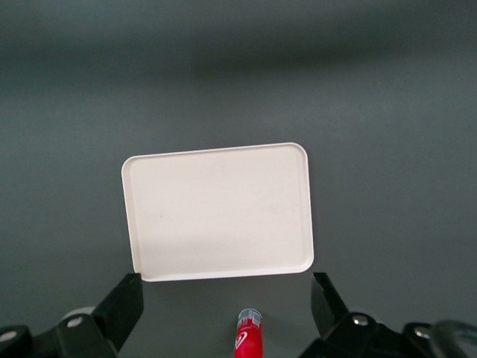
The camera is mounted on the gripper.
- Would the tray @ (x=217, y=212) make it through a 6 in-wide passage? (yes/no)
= no
